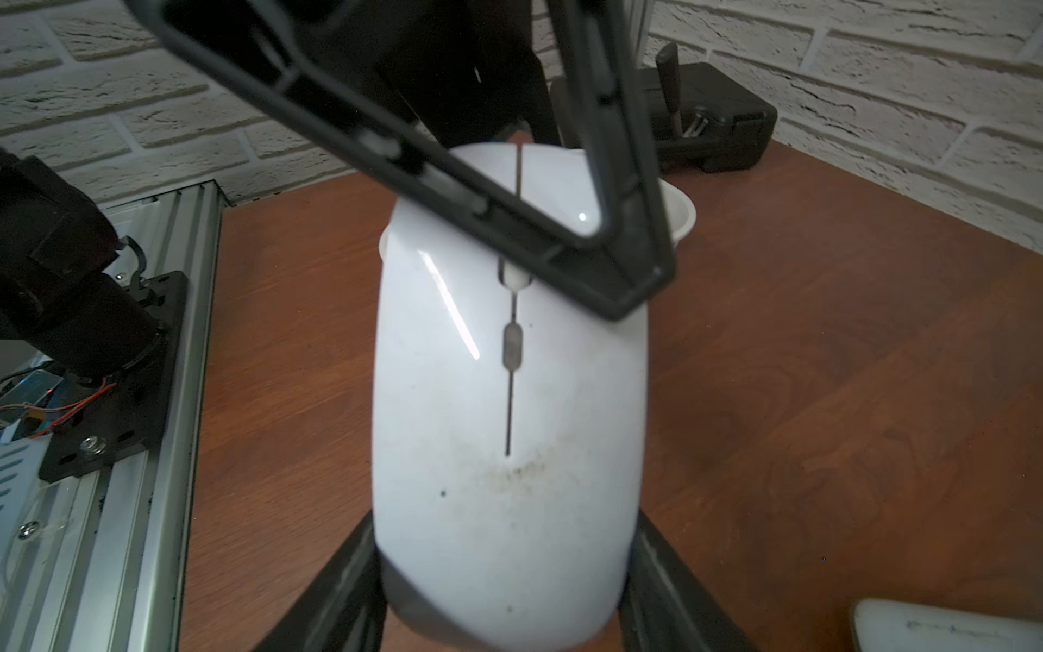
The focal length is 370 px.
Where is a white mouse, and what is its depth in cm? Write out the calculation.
Position in the image: (508, 453)
Edges: (373, 420), (643, 435)
Span in pixels = sqrt((643 - 373)^2 + (435 - 420)^2) = 270 px
Physical span: about 5.7 cm
Depth = focal length * physical span / span in pixels = 370 * 5.7 / 270 = 7.8 cm
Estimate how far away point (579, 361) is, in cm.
7.4
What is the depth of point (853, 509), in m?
0.20
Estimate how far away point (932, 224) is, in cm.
35.2
